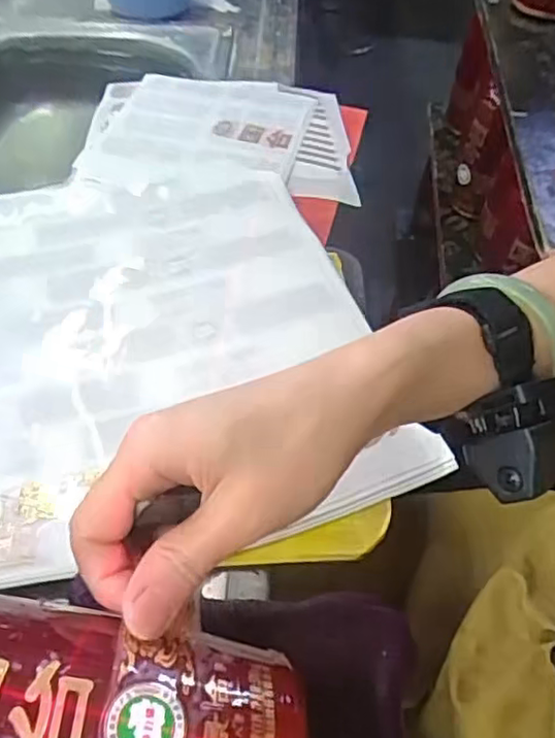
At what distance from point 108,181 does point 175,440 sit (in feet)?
1.251

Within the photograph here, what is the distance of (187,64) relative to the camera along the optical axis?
2.418 feet

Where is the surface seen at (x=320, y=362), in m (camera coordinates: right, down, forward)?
(0.017, -0.003, 0.255)

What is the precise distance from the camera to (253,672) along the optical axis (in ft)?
0.754

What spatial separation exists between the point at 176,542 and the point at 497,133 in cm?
69.1

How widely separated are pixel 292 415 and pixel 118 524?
0.252 feet

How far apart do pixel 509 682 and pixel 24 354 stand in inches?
13.44

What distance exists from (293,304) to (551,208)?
240 millimetres

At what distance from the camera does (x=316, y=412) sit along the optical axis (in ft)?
0.790

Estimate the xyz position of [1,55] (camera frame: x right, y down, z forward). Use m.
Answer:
(-0.311, -0.354, 0.717)

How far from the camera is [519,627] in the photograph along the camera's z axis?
36.2cm

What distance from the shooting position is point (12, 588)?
316mm

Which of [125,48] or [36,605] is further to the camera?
[125,48]

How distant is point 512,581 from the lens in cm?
38.1

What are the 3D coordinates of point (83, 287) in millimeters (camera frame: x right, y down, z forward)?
(-140, -59, 461)

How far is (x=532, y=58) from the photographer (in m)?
0.710

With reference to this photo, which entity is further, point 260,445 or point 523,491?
point 523,491

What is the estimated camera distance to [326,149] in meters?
0.602

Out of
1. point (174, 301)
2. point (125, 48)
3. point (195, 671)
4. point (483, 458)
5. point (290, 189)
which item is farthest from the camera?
point (125, 48)

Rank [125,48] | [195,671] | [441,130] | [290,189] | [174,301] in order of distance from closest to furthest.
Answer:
1. [195,671]
2. [174,301]
3. [290,189]
4. [125,48]
5. [441,130]

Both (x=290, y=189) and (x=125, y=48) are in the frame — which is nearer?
(x=290, y=189)

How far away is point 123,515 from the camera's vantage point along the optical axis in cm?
24.0

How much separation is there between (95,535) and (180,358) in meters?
0.200
